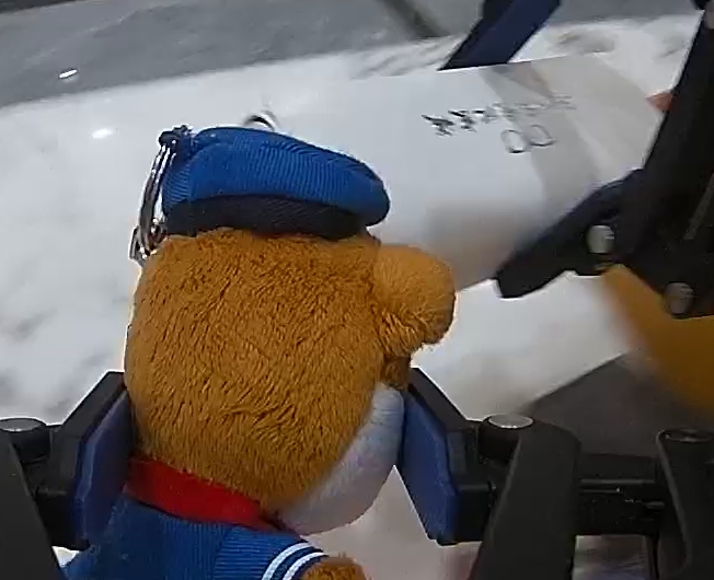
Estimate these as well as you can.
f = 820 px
From the viewpoint of this photo, pixel (x=461, y=332) is 38.8 centimeters away.
Looking at pixel (x=472, y=474) and pixel (x=498, y=252), what sits nearer the lens is pixel (x=472, y=474).
Relative to the camera, pixel (x=391, y=378) sits at a depth of 13.3 centimeters.
From pixel (x=498, y=252) to pixel (x=11, y=468) it is 16.0 centimeters.
Looking through the camera, pixel (x=92, y=279) is about 37.9 centimeters away.
